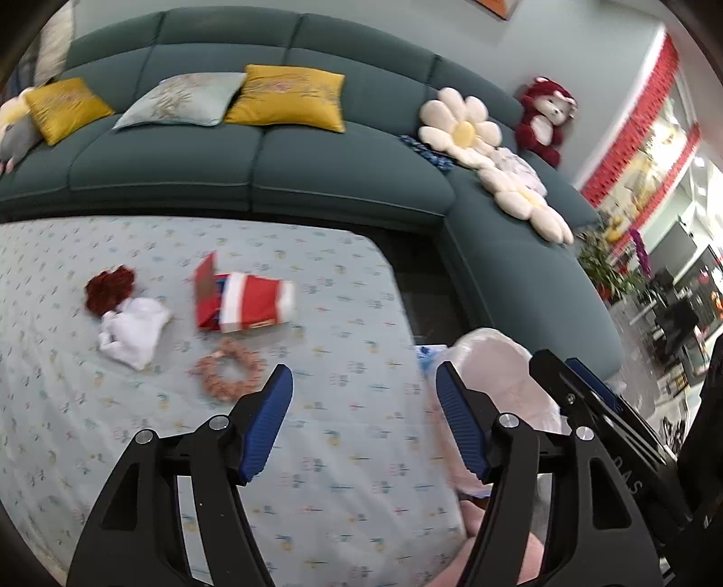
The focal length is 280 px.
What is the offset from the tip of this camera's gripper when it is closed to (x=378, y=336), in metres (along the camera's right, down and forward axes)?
(0.022, 0.023, 0.249)

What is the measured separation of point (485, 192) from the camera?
0.984m

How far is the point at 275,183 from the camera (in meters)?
0.738

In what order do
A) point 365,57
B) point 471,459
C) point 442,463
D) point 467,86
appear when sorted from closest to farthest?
point 471,459 → point 442,463 → point 365,57 → point 467,86

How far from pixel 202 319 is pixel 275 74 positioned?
1034 mm

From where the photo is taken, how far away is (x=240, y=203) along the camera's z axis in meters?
0.780

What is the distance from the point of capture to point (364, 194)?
2.740ft

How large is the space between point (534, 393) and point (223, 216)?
38.50 inches

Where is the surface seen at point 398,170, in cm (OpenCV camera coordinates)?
(11.9, -41.3, 86.6)

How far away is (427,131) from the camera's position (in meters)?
1.142

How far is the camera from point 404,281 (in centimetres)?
114.0

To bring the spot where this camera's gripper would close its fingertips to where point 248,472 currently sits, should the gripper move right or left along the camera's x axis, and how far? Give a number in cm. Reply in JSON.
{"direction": "left", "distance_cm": 3.4}

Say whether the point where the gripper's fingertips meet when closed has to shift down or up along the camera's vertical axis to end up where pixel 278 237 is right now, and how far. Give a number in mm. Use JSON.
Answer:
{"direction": "up", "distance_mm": 127}

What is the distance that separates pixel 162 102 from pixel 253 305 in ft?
2.917

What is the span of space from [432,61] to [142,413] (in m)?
1.686

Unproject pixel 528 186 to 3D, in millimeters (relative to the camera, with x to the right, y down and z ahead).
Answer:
(867, -563, 1192)

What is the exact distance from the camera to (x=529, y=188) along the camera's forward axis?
1193mm

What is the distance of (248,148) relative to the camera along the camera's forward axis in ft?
2.324

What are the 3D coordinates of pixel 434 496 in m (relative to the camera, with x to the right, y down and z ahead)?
(0.084, 0.238, 0.255)

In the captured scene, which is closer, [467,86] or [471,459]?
[471,459]

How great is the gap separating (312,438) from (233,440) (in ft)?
0.726

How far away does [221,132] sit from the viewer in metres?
0.689

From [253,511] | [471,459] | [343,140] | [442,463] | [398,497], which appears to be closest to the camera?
[471,459]

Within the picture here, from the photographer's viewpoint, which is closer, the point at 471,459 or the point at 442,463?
the point at 471,459

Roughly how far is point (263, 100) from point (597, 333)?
1.413m

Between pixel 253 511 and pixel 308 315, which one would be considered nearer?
pixel 253 511

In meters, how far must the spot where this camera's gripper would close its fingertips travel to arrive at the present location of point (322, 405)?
0.192
